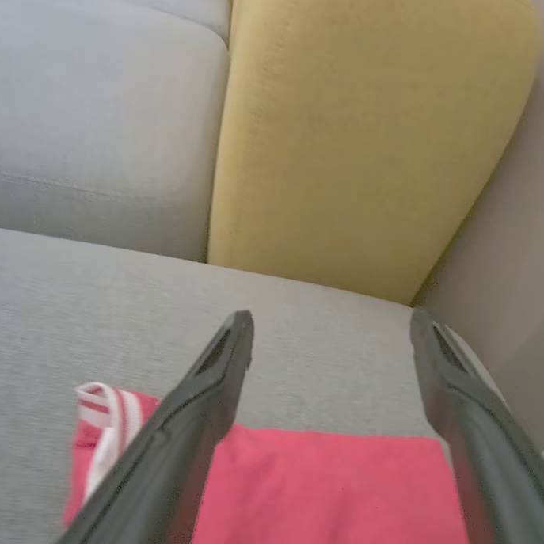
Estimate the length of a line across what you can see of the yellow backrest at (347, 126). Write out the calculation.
Actual size: about 31.2 cm
Edges: (223, 114), (506, 143)
Size in pixels = sqrt((506 - 223)^2 + (143 - 114)^2) = 284 px
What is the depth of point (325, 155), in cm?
40.6
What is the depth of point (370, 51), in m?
0.349
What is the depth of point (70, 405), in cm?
21.9
